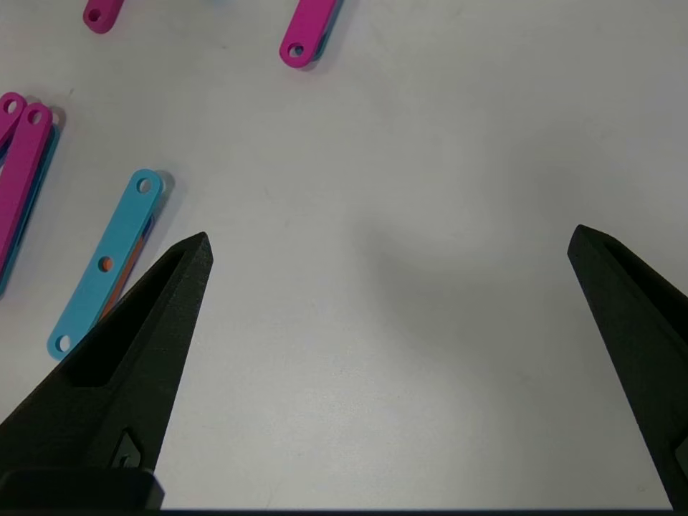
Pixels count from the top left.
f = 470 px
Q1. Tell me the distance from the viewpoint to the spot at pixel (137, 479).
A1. about 2.5 in

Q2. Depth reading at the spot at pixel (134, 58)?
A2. about 11.8 in

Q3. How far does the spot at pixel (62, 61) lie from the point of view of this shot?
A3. about 12.1 in

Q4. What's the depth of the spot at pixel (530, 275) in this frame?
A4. about 9.4 in

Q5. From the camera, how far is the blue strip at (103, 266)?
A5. about 10.7 in

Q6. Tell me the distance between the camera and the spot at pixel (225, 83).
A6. about 11.2 in

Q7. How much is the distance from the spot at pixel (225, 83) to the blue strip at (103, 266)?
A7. about 5.1 in

